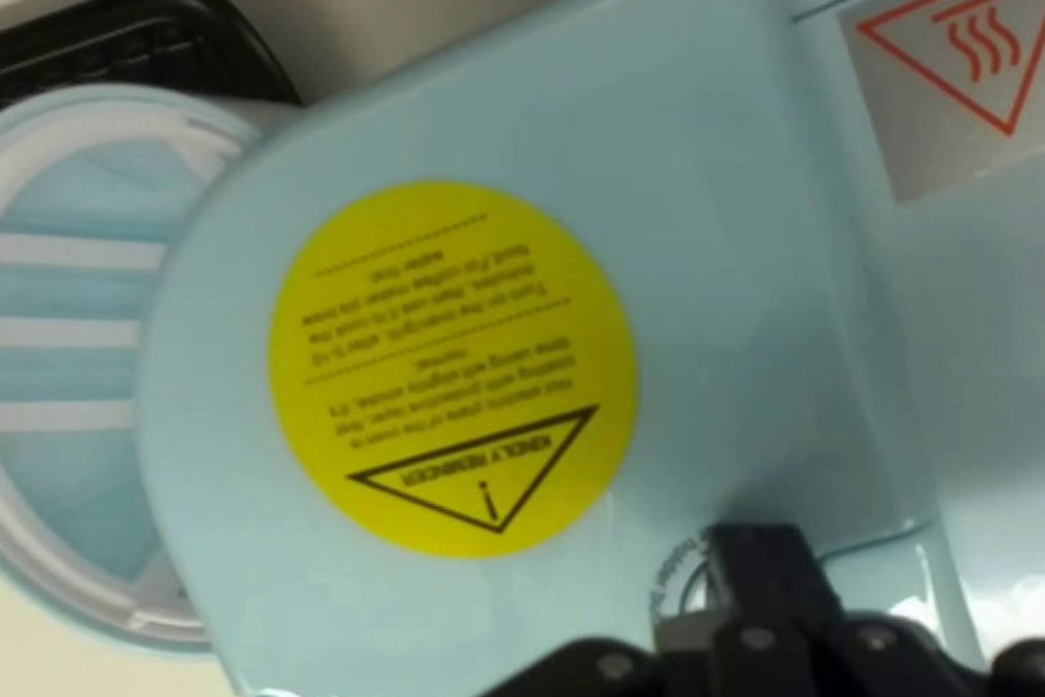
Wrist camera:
Q1. What's the actual width across the yellow sticker?
A1. About 6.4 centimeters.

Q2. Let me know the depth of the yellow sticker.
A2. About 17.3 centimeters.

